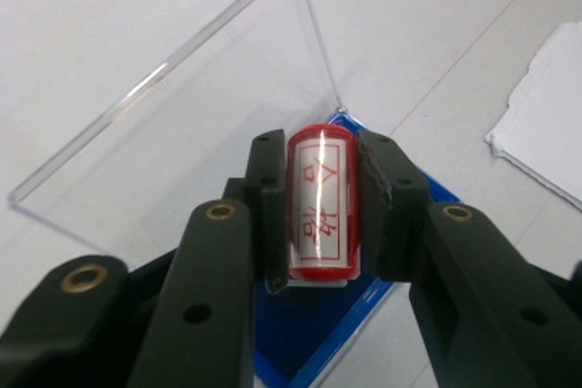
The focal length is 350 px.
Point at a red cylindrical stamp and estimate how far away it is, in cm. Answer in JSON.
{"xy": [322, 162], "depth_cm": 10.6}
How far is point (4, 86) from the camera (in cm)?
23.4
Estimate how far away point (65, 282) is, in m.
0.060
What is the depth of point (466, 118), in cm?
21.4
